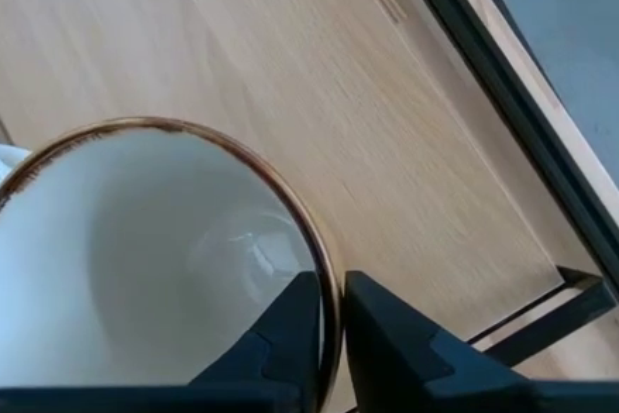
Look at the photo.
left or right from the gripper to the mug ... left
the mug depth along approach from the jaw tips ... 3.0 centimetres
